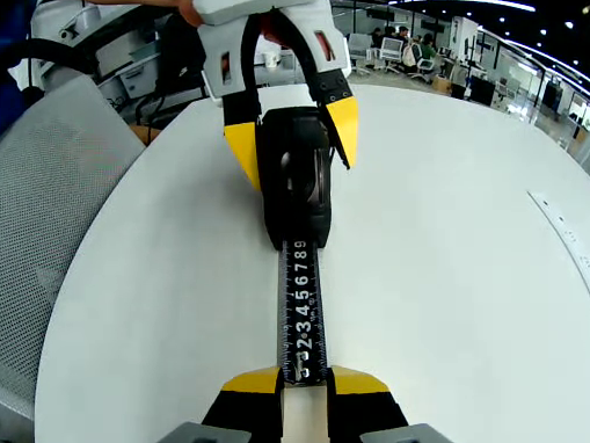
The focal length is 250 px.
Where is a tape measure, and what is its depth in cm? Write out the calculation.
Location: (300, 298)
Endpoints: (279, 314), (322, 310)
Span in the image = sqrt((322 - 279)^2 + (314 - 310)^2) = 43 px
Real span ≈ 2.4 cm
Depth = focal length * real span / span in the image = 250 * 2.4 / 43 = 14.0 cm
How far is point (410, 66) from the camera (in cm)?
346.4
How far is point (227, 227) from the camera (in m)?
0.20
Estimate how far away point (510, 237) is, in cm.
17.8
